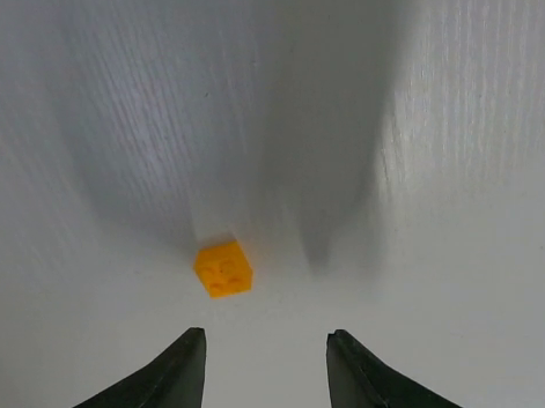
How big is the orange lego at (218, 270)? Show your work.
Actual size: about 1.8 cm
Edges: (197, 276), (248, 264)
Apparent size = sqrt((248 - 197)^2 + (276 - 264)^2) = 52 px
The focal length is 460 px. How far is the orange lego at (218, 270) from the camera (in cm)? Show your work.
Distance from the camera = focal length * actual size / apparent size = 460 * 1.8 / 52 = 15.9 cm
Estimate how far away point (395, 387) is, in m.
0.092
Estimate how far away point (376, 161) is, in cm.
13.8
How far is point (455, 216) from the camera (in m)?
0.149
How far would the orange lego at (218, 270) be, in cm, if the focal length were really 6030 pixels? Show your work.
Distance from the camera = focal length * actual size / apparent size = 6030 * 1.8 / 52 = 208.7 cm
